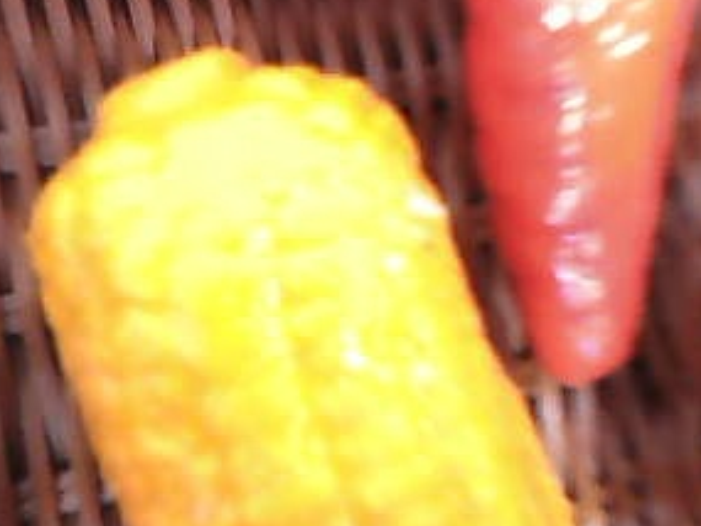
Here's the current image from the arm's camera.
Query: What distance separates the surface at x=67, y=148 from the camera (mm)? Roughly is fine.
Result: approximately 159 millimeters
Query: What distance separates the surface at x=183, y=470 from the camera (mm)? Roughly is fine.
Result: approximately 109 millimeters
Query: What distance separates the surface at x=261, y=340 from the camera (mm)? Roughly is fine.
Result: approximately 108 millimeters
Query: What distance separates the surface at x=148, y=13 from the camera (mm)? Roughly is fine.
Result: approximately 163 millimeters
